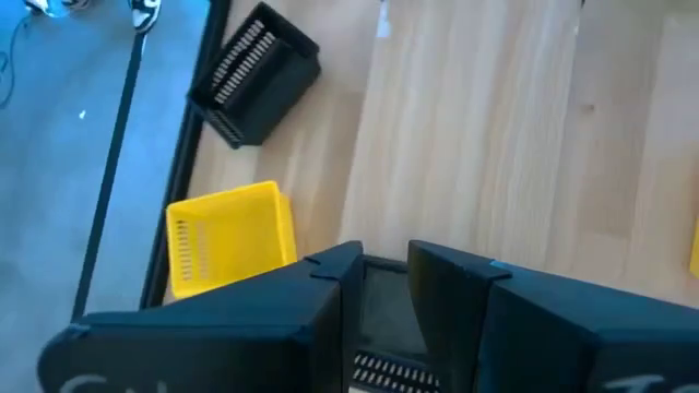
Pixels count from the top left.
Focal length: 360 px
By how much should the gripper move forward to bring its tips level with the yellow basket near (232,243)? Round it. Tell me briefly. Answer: Looks like 32 centimetres.
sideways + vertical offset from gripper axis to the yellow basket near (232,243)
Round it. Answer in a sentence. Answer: To line the gripper up with the yellow basket near (232,243) in its own frame, it should move 17 centimetres left and 16 centimetres down.
